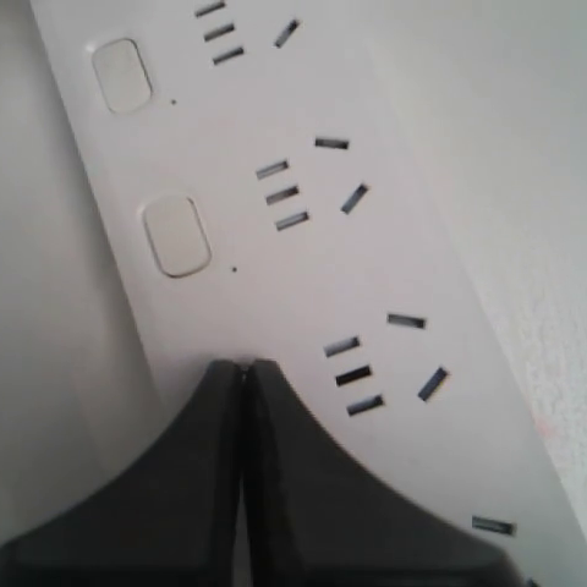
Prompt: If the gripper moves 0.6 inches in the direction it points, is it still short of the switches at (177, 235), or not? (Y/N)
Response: Y.

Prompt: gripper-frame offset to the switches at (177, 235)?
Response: Left by 1.4 centimeters, up by 3.2 centimeters and forward by 3.1 centimeters.

